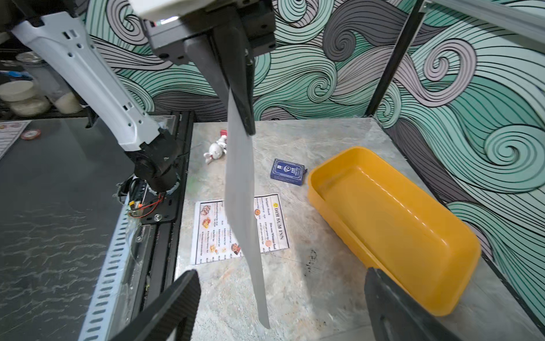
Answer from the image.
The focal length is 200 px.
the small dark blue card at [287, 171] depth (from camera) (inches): 22
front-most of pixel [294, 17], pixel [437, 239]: pixel [437, 239]
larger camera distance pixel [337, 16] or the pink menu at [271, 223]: pixel [337, 16]
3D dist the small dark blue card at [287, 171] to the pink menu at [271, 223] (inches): 6
